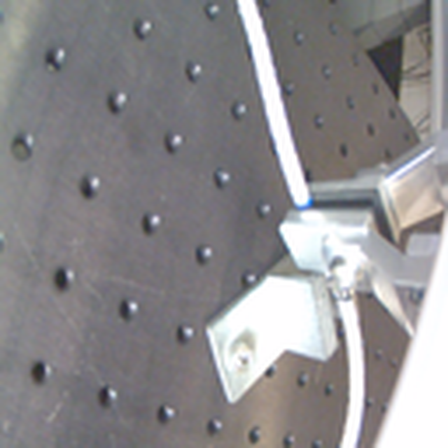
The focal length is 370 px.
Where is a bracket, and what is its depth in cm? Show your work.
Location: (264, 337)
Edge pixels: (215, 355), (326, 304)
Apparent span = √((326 - 215)² + (355 - 304)²) = 122 px
Physical span ≈ 4.7 cm
Depth = focal length × physical span / apparent span = 370 × 4.7 / 122 = 14.3 cm
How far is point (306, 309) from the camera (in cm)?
14.4
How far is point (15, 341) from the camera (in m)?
0.100
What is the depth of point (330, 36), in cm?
19.5
